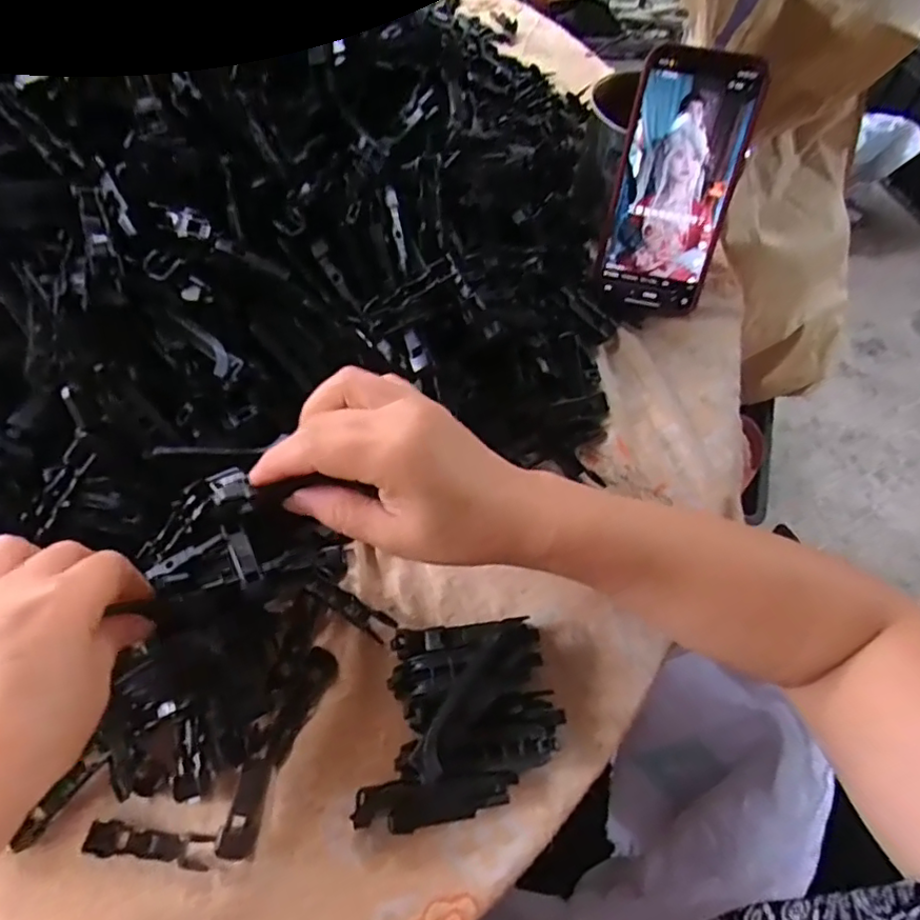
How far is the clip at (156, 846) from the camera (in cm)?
27.5
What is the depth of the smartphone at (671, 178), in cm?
40.0
